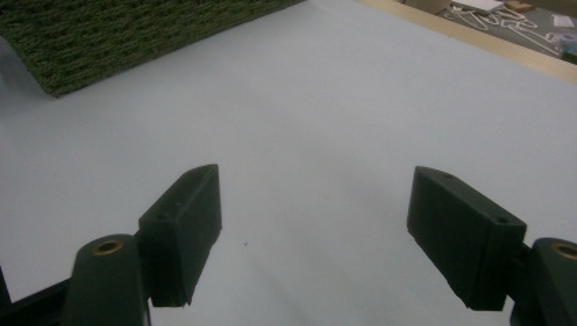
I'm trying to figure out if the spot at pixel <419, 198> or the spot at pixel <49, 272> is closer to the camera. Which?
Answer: spot at pixel <419, 198>
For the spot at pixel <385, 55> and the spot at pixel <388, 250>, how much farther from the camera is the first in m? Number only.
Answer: 0.158
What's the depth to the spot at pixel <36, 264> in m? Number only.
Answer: 0.190
